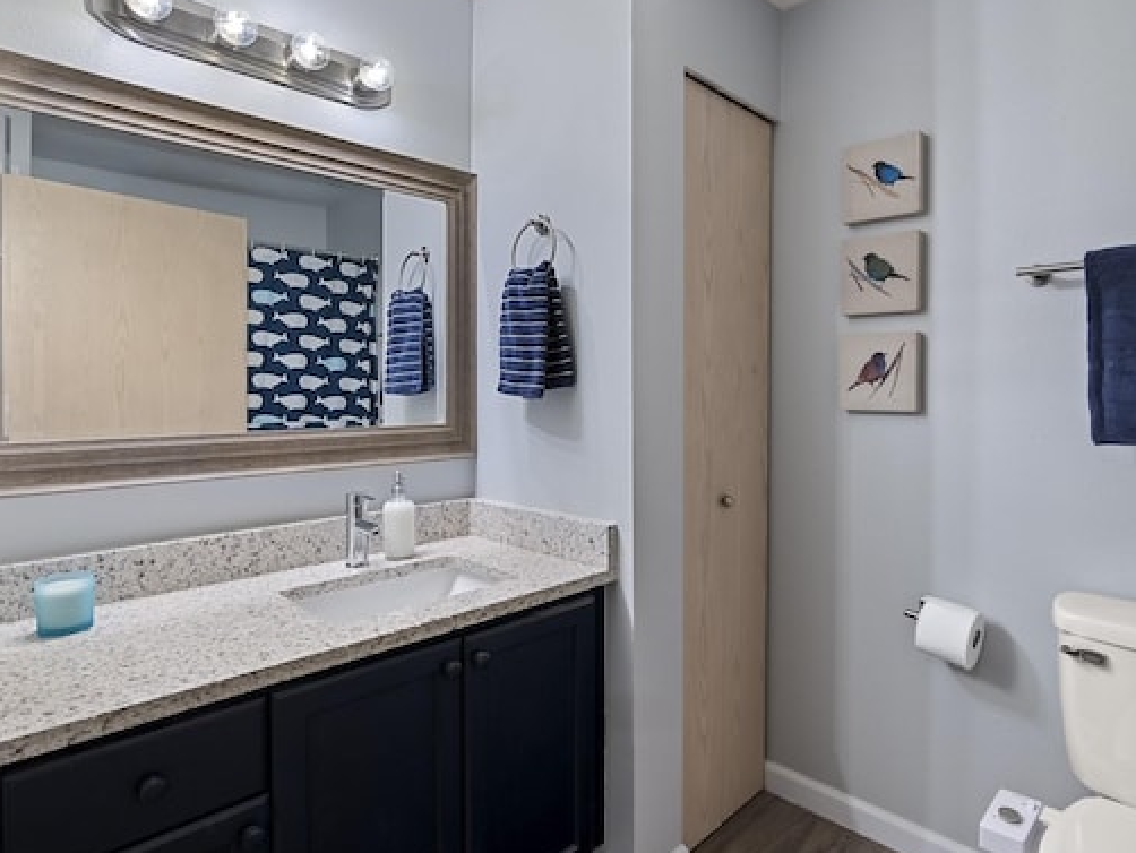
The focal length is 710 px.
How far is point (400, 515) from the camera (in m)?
1.834
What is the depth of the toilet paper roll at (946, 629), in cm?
176.5
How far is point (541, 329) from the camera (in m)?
1.817
